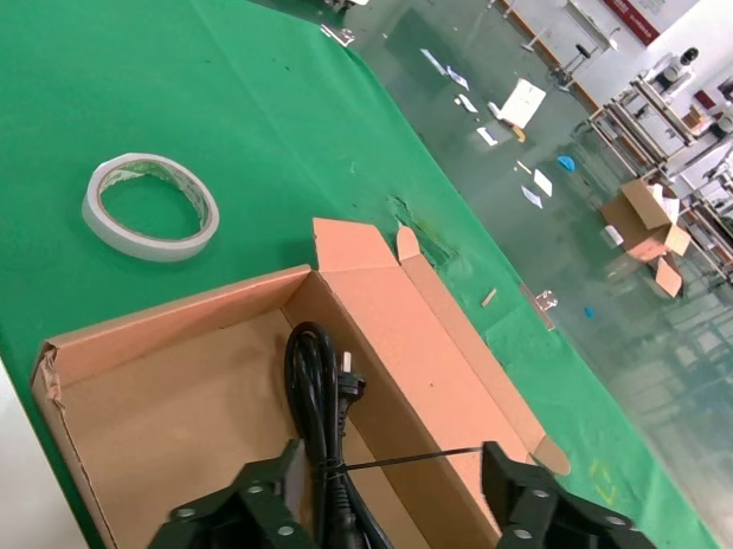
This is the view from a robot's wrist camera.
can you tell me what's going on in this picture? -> a black gripper is by a bundled black power cable at an open cardboard box, on a green-covered table with a roll of tape, and there's litter on the floor behind.
The point at (725,505) is less than 600 cm from camera, true? Answer yes or no. -> yes
How far is the point at (503,181) from me, looking through this camera? Reply in plain English. -> From the viewpoint of this photo, the point at (503,181) is 328.7 cm away.
delta depth the point at (381,450) vs the spot at (166,406)? Reply in plain English. -> The depth of the point at (381,450) exceeds that of the spot at (166,406) by 6.5 cm.
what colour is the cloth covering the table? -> the cloth on the table is green.
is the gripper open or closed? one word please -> open
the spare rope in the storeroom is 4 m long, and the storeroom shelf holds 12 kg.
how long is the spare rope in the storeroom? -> the spare rope is 4 m long.
So how far away from us is the point at (669,354) in this picture? Reply in plain English. -> The point at (669,354) lies at roughly 349.8 cm from the camera.
